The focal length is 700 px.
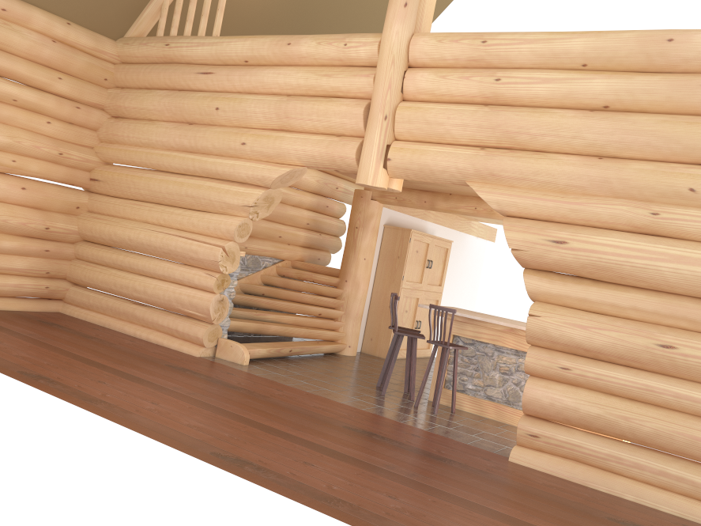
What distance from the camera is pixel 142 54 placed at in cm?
1086

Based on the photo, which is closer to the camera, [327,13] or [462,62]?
[462,62]

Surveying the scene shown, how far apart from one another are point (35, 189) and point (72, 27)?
248cm

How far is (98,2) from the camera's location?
10.5 m

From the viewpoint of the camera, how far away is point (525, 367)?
282 inches

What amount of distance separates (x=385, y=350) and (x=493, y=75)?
632 centimetres

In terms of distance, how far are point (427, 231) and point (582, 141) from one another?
296 inches

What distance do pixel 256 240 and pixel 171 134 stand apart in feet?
8.28

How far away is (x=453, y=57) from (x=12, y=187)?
6590mm

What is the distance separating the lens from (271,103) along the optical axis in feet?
30.5

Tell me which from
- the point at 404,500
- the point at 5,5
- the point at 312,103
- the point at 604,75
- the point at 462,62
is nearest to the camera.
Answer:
the point at 404,500

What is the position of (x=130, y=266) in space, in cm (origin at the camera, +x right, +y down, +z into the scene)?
(-328, 5, 1048)

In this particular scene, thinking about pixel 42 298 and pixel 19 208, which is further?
pixel 42 298

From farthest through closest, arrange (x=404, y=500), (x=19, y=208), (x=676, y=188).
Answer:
(x=19, y=208) > (x=676, y=188) > (x=404, y=500)

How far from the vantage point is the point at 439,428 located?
313 inches

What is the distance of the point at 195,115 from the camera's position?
10096mm

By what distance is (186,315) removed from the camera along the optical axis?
32.9ft

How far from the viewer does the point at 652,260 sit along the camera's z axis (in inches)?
257

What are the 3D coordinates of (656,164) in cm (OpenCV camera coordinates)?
(296, -95, 672)

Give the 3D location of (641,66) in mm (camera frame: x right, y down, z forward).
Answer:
(2904, -1957, 6936)

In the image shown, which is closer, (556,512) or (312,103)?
(556,512)

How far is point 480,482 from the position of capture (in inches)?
241

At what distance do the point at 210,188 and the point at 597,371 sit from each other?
18.8ft
